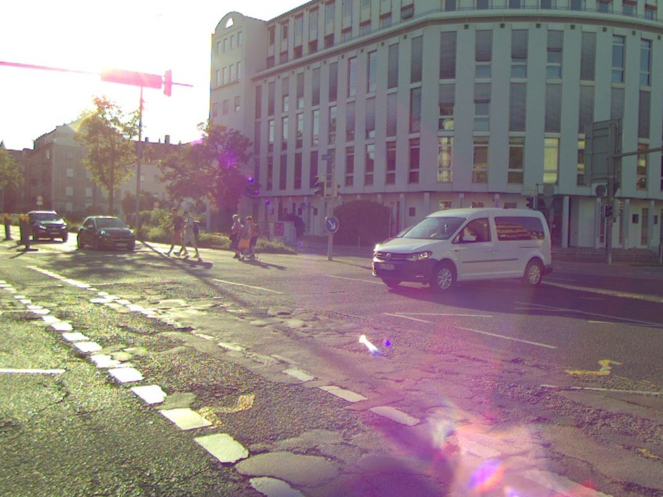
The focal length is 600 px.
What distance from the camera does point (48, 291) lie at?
10494 millimetres

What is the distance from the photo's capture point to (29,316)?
7.91 m

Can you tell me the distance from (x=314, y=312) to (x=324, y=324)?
1.12 m

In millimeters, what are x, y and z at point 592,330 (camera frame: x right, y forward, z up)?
(3437, 8331, -1038)

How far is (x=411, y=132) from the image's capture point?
44.6m

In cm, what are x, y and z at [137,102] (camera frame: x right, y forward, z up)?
(-1276, 3833, 921)

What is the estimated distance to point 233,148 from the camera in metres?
57.1

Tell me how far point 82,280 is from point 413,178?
34680 mm

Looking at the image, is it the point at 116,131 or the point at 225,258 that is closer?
the point at 225,258

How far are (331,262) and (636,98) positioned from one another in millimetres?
35063

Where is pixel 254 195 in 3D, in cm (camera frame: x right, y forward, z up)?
(-816, 6281, 534)

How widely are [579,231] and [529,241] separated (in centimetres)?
3331

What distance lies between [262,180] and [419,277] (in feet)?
153

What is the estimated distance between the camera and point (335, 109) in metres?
51.3

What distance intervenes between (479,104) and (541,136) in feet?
25.6

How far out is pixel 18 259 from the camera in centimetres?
1736

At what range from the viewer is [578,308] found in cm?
1030

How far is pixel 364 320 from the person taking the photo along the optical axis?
28.3ft

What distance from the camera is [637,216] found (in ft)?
155

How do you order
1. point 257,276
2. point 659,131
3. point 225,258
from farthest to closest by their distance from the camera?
point 659,131
point 225,258
point 257,276

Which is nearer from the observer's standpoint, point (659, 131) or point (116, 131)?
point (116, 131)

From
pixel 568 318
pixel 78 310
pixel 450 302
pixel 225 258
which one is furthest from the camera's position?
pixel 225 258
